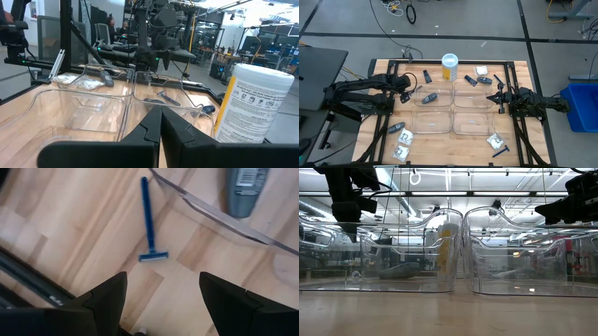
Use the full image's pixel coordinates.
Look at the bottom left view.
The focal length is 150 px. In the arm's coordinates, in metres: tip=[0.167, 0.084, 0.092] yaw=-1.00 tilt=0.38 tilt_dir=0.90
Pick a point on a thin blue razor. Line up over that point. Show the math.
Thin blue razor: pixel (150, 223)
Spot straight below the gripper: (167, 267)
Offset right in the image ≈ -0.024 m
Offset up in the image ≈ 0.061 m
Image right, in the arm's axes = (cos(yaw), sin(yaw)) = (cos(-1.00), sin(-1.00)) = (0.540, -0.841)
Image up, in the arm's axes = (-sin(yaw), cos(yaw)) = (0.841, 0.540)
Move = offset right × image right + offset up × image up = -0.024 × (0.540, -0.841) + 0.061 × (0.841, 0.540) = (0.038, 0.053) m
Goal = tip + move = (0.167, 0.084) + (0.038, 0.053) = (0.205, 0.137) m
Length of the move = √(0.038² + 0.053²) = 0.065 m
Lined up to begin with (within 0.02 m)? 0.065 ≥ 0.02, so no
